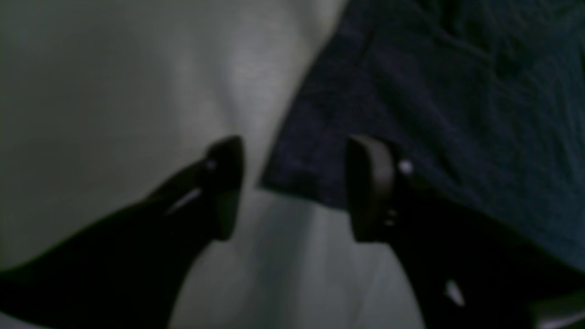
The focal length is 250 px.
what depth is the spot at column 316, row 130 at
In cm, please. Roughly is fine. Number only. 14
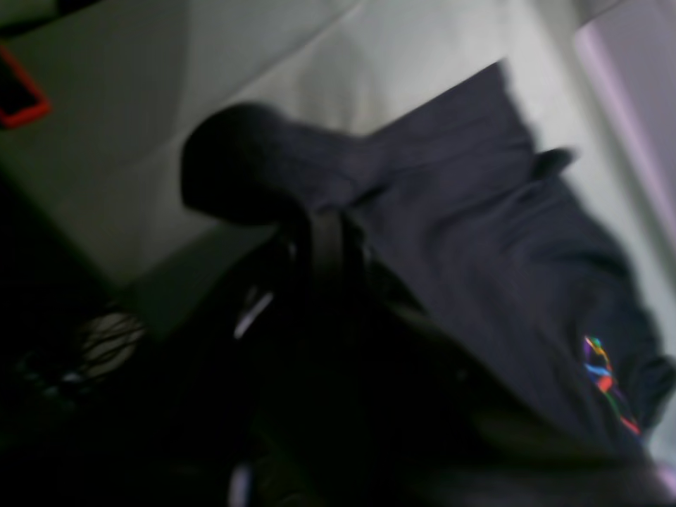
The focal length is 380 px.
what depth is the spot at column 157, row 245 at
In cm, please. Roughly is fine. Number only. 26
